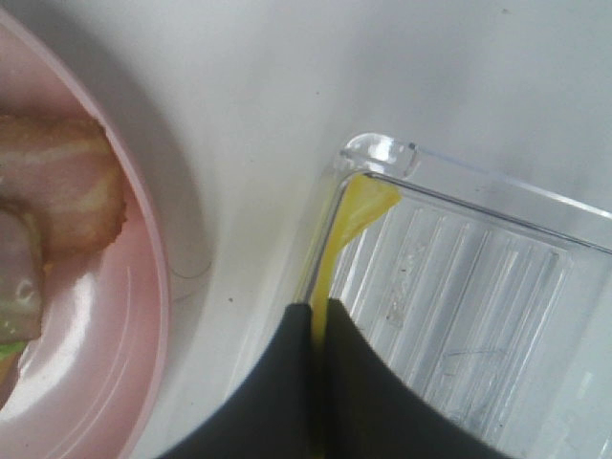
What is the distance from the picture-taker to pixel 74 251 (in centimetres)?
14.4

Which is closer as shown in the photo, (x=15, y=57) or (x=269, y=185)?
(x=15, y=57)

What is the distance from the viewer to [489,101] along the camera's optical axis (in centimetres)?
18.9

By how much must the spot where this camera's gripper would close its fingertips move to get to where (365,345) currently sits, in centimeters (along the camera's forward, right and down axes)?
(-2.6, 1.2, -0.5)

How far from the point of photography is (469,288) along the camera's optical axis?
0.206 meters

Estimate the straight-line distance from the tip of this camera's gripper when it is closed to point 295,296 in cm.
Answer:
7.2

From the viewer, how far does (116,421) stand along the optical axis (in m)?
0.169

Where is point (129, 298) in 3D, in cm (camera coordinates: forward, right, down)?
(17.1, -6.3, 3.1)

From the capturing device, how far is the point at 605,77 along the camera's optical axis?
0.196 meters

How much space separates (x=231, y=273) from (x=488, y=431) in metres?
0.142

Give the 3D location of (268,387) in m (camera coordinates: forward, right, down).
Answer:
(0.080, -0.006, 0.029)

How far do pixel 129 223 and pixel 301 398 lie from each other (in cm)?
9.8

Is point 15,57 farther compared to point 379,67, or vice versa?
point 379,67

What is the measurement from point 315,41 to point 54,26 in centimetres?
8.7

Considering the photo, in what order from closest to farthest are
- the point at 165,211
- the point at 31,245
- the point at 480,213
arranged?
the point at 31,245 < the point at 165,211 < the point at 480,213

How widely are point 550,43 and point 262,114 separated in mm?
116

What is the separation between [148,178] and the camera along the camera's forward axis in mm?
174

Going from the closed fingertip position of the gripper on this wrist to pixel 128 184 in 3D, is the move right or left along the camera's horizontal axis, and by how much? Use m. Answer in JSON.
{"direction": "left", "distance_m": 0.052}

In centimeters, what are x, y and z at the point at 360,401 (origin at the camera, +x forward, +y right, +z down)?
(7.5, 0.9, 2.9)

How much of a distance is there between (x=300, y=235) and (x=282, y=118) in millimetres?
46

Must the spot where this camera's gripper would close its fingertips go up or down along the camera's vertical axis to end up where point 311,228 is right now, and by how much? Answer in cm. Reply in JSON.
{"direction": "up", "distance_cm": 2.5}

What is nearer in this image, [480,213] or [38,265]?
[38,265]

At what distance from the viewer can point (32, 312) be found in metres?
0.141

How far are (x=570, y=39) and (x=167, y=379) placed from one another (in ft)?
0.682

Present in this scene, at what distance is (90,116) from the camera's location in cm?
13.8

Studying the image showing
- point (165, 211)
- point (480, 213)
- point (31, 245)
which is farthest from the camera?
point (480, 213)

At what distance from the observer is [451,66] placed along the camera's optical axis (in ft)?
0.604
